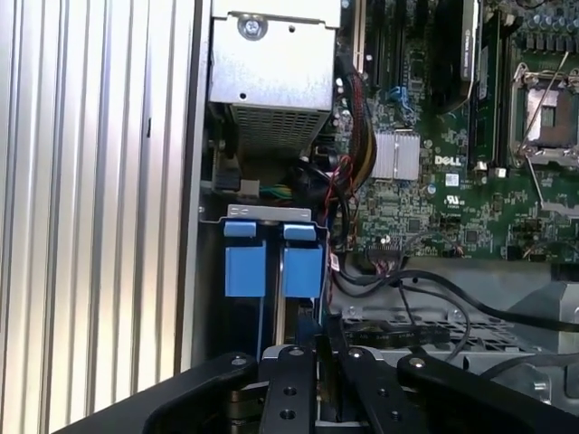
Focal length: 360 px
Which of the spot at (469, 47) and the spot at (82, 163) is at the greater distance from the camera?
spot at (82, 163)
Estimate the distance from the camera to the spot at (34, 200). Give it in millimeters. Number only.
323
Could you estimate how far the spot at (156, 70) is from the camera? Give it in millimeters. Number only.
338
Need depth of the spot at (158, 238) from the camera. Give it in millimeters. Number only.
336
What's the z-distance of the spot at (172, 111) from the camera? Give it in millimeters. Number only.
338
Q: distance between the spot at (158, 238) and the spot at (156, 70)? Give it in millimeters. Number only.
159
